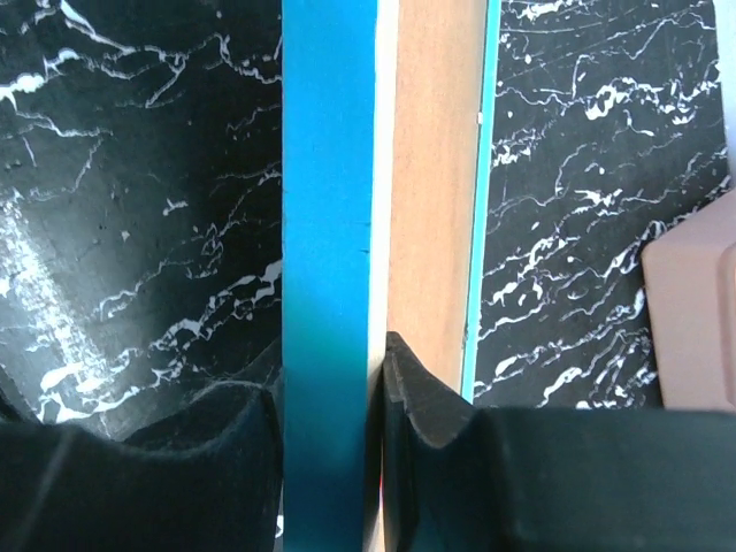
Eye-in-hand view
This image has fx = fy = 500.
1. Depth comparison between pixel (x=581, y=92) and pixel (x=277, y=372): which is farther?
Pixel (x=581, y=92)
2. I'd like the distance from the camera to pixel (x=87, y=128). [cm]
29.4 cm
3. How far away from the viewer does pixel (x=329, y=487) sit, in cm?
11.1 cm
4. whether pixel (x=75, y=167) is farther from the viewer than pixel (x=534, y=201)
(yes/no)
No
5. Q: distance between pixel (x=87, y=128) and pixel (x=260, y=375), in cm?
26.2 cm
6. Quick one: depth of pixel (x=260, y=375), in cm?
10.3 cm
